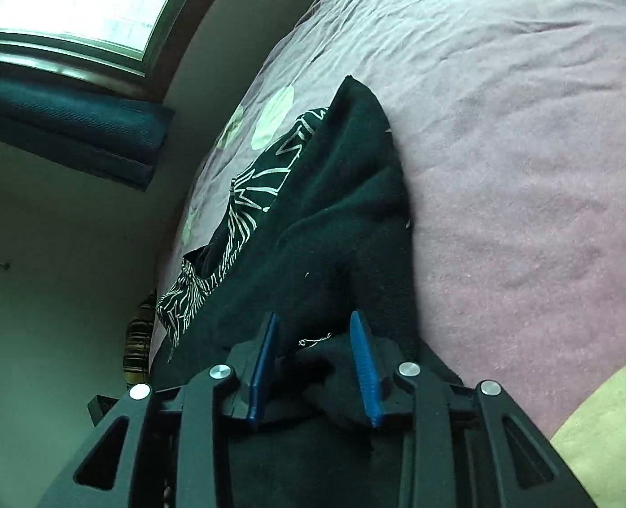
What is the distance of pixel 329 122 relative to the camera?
0.172 meters

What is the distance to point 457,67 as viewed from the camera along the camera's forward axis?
0.118m

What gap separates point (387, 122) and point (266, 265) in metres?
0.125

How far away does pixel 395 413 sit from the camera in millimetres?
63

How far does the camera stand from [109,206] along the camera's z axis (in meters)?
0.949

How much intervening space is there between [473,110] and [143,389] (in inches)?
7.00

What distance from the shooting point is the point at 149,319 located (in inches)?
32.60

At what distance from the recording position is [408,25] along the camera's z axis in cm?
16.2

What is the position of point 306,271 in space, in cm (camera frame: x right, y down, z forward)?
(-0.3, 0.9, 14.3)

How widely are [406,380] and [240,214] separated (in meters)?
0.250

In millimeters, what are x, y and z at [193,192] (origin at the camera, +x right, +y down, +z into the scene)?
(-323, -165, 684)

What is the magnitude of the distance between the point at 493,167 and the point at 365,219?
6.5 centimetres

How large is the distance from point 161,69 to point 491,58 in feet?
2.594

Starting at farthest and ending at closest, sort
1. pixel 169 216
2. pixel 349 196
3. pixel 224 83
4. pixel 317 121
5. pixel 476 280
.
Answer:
pixel 169 216 > pixel 224 83 > pixel 317 121 > pixel 349 196 > pixel 476 280

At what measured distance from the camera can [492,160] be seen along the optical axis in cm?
9.7

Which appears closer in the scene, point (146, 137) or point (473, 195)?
point (473, 195)

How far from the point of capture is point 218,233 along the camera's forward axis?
0.363m

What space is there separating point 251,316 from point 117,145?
0.736 metres

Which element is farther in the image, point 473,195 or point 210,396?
point 473,195

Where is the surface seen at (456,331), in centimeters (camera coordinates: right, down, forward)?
(5.6, 3.0, 9.4)

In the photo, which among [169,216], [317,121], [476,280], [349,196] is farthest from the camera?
[169,216]

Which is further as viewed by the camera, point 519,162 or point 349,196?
point 349,196

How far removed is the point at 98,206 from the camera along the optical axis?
36.89 inches
